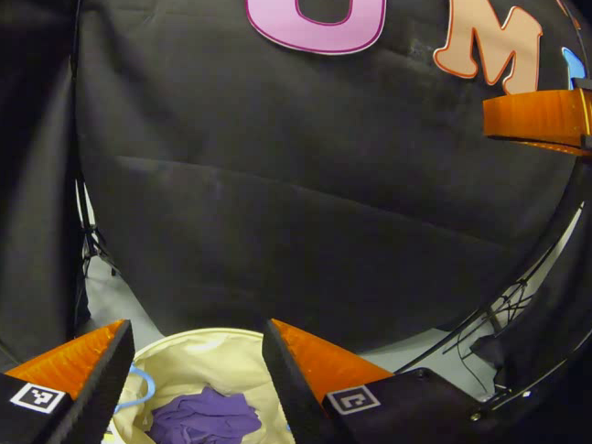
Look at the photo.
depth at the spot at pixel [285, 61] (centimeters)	43
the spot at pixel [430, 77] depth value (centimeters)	43
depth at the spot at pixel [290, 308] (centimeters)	71
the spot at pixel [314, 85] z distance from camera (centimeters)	45
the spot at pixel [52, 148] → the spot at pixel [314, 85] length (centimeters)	51
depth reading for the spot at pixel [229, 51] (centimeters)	41
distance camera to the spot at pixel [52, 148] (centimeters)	40
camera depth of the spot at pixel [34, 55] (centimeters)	27
